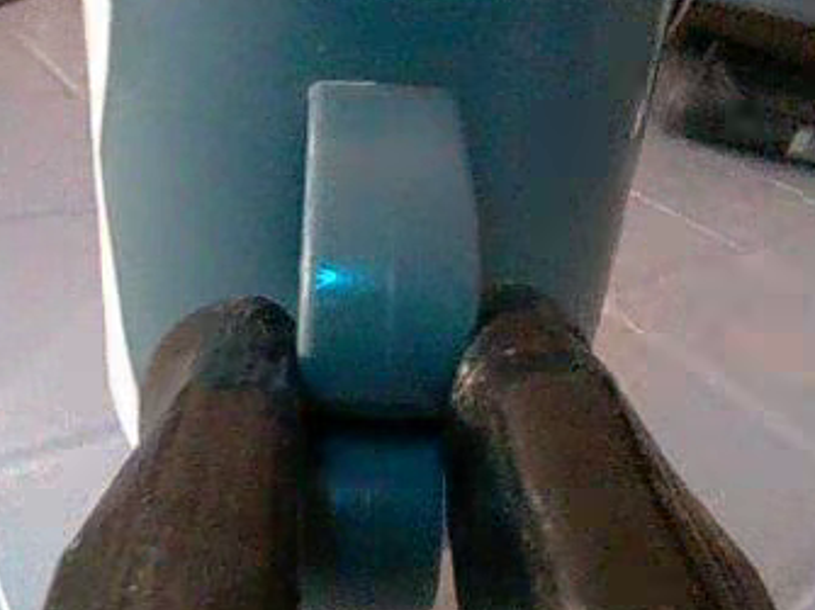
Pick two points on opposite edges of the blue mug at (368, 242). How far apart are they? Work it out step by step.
True size ≈ 7.7 cm
Opposite edges: (98, 195), (606, 285)
Apparent size = √((606 − 98)² + (285 − 195)²) = 516 px
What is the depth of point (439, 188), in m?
0.091
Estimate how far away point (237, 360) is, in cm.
8.1
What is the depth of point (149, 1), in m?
0.118
